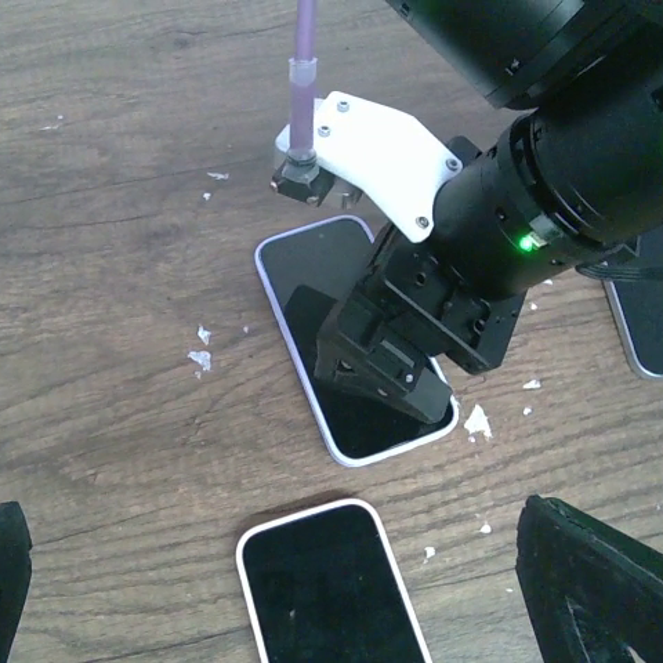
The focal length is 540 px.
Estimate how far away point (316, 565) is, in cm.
26.5
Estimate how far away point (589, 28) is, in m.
0.141
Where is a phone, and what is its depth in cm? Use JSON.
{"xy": [323, 587], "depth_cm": 26.1}
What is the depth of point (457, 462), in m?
0.299
